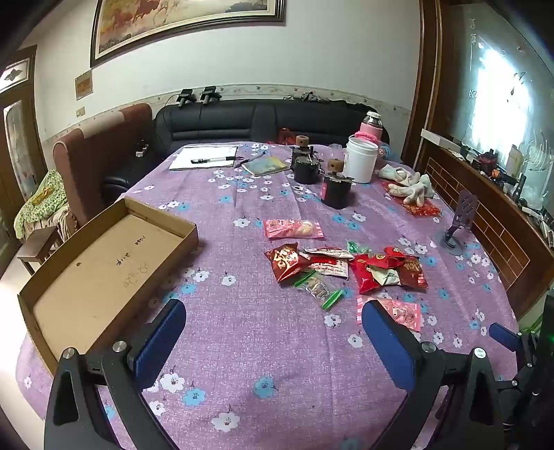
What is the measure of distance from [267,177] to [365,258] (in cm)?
31.8

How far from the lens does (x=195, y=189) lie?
0.45 m

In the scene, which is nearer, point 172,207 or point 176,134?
point 172,207

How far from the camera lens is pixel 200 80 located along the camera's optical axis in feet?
4.28

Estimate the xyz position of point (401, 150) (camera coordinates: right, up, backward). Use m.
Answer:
(1.222, 0.847, -1.650)

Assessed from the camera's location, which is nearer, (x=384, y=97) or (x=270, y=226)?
(x=270, y=226)

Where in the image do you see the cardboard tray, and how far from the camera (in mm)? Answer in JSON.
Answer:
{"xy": [103, 273], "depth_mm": 247}

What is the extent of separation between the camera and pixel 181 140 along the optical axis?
4.482ft

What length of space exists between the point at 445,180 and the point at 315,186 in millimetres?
1045

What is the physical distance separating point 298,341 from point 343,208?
0.953 ft

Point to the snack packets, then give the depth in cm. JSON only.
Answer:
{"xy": [343, 268], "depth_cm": 28.8}

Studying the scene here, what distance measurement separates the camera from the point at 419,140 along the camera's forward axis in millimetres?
1272

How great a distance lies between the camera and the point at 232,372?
0.605 ft

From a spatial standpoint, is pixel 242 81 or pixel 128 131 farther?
pixel 242 81

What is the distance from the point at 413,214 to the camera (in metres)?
0.42

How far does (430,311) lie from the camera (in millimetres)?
240

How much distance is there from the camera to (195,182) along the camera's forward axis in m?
0.48

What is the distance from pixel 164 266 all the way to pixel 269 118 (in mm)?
1395

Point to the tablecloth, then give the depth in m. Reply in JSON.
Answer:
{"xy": [242, 346], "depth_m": 0.208}

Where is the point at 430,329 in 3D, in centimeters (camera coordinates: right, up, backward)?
(21.9, -12.6, -21.7)
